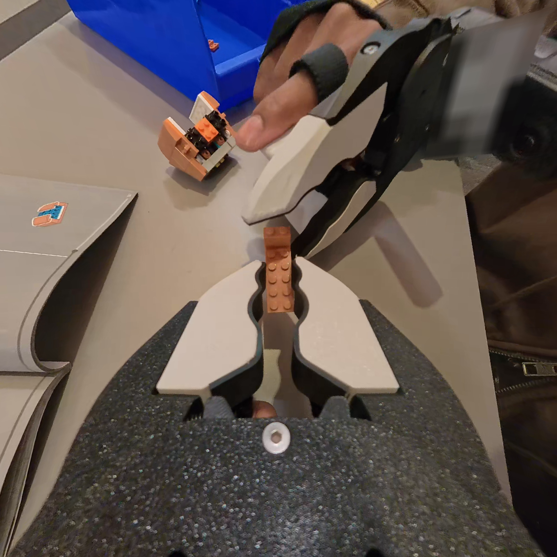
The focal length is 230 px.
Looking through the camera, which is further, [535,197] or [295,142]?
[535,197]

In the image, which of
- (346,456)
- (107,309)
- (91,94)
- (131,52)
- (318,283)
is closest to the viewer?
(346,456)

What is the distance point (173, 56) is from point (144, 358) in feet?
1.062

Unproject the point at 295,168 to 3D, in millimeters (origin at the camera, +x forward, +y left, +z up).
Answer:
(107, -8, 50)

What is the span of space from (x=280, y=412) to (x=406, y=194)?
26.5 cm

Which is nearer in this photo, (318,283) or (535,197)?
(318,283)

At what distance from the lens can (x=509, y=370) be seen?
191 millimetres

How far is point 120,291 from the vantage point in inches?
7.28

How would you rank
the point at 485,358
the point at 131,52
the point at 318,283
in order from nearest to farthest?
the point at 318,283
the point at 485,358
the point at 131,52

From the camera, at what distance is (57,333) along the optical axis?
0.167 metres

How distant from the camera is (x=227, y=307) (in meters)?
0.091

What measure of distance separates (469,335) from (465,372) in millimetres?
34

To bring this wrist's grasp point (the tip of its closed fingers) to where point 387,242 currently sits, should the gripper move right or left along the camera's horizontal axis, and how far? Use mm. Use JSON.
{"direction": "right", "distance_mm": 113}

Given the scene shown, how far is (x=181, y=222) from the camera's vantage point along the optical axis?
218mm

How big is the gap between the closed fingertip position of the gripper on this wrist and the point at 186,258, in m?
0.100

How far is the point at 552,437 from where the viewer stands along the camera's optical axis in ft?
0.518

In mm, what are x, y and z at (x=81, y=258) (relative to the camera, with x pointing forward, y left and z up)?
(191, 161, 16)

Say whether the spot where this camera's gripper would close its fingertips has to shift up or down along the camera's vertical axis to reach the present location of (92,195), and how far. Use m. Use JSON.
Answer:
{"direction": "up", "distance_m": 0.065}

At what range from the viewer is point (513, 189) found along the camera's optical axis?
22.9 centimetres

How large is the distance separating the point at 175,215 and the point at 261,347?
190 mm

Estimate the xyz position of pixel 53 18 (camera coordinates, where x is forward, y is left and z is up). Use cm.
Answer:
(31.6, 30.4, 35.1)

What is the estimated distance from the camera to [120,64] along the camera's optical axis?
296mm

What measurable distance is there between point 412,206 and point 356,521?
293 mm

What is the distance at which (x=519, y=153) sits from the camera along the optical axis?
12.4cm

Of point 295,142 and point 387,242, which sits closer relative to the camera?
point 295,142

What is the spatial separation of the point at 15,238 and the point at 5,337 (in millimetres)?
77

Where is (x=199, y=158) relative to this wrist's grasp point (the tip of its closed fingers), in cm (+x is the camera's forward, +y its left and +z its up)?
(7.1, 7.2, 10.1)
